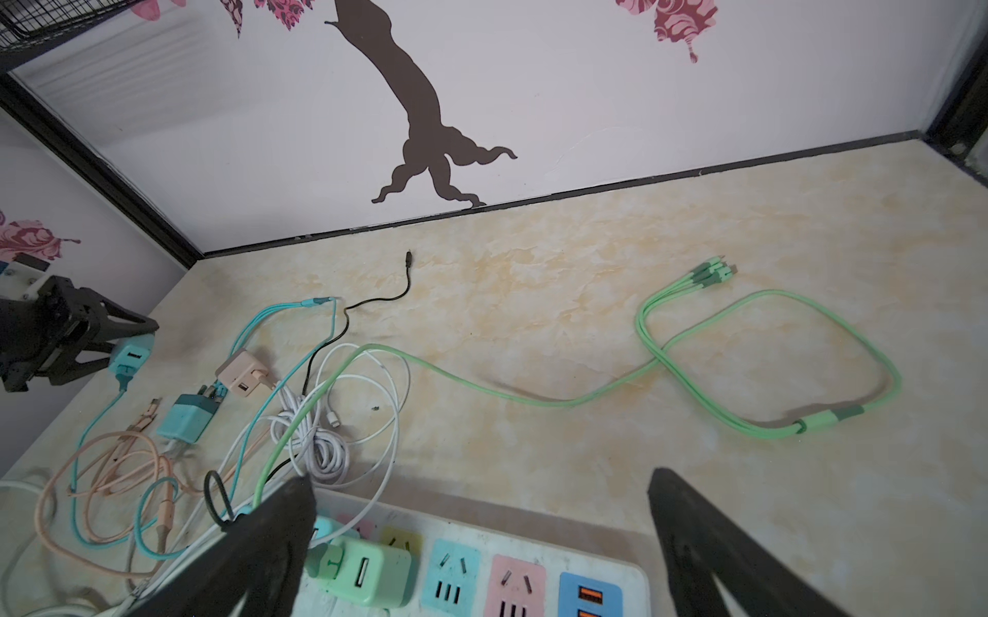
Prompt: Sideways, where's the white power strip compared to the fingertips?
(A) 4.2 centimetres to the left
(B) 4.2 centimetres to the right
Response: A

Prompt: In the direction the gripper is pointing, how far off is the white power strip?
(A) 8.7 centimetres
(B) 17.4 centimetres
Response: A

